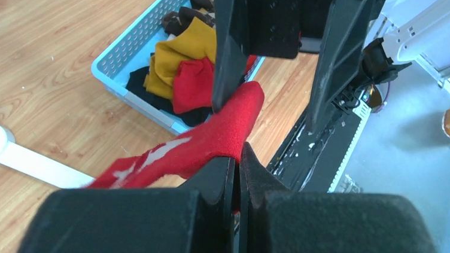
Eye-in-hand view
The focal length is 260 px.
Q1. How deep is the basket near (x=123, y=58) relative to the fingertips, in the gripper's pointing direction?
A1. 10.4 inches

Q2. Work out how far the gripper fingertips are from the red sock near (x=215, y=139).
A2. 1.1 inches

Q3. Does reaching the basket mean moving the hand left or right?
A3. Left

